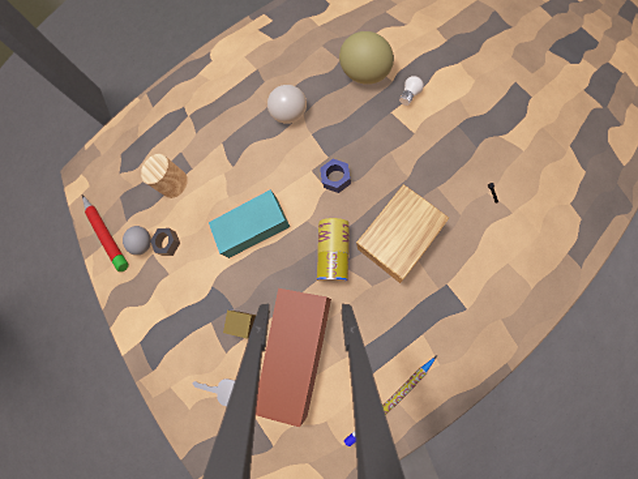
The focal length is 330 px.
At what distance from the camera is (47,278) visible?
56.74 inches

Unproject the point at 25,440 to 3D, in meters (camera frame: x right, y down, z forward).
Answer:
(-1.761, 1.303, 1.222)

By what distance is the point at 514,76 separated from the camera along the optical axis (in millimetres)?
306

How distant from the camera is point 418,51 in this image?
0.331m

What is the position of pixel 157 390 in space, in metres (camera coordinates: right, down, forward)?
(-0.159, 0.155, 0.285)

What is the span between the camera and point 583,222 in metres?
0.259

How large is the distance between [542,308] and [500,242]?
7.3 centimetres

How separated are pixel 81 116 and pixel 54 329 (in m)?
1.364

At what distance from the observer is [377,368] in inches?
10.38

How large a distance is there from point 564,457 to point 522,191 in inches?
53.78

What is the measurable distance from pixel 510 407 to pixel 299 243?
1187 millimetres

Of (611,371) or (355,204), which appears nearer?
(355,204)

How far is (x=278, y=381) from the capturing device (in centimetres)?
24.4

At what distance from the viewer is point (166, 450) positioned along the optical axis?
1.136 meters

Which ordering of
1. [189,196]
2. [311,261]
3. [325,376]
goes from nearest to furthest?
[325,376]
[311,261]
[189,196]

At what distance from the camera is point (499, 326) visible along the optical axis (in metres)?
0.255

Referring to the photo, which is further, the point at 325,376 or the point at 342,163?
the point at 342,163
